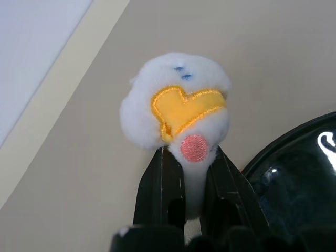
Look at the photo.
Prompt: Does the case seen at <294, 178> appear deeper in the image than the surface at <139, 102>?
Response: yes

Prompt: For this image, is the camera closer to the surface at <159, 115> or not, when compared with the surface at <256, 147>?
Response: yes

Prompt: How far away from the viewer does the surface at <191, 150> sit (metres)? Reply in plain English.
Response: 0.069 meters from the camera.

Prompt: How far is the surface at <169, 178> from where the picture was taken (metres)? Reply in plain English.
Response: Close to 0.065 meters.

